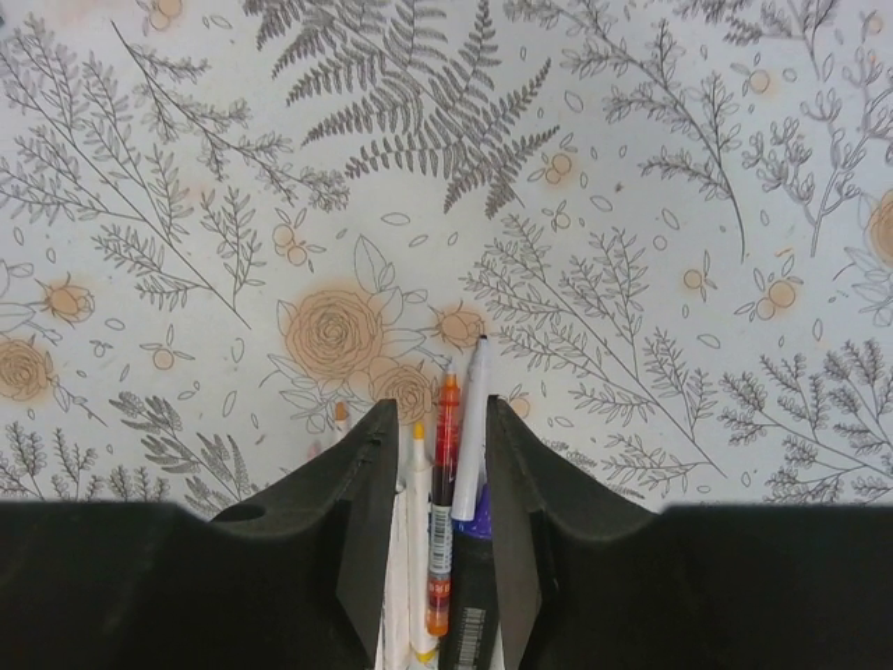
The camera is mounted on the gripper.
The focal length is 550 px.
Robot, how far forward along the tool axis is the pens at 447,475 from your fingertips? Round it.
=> 0.03 m.
